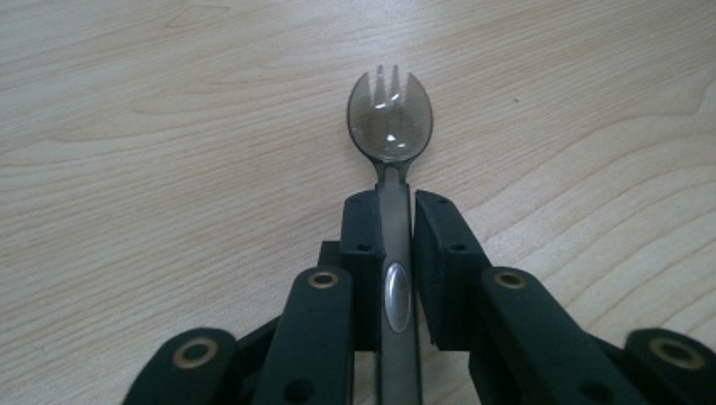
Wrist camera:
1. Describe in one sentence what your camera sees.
A black two-fingered gripper is around the handle of a translucent grey spork, above a light wood-grain surface.
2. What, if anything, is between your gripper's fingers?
The handle of a see-through grey spork is between my fingers.
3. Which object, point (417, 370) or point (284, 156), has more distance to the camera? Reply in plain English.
Point (284, 156) lies farther out.
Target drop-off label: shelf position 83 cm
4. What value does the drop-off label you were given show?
The drop-off label shows 83 cm.
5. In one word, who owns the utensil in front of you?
Unknown
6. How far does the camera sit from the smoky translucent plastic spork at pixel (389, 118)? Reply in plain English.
117 millimeters or so.
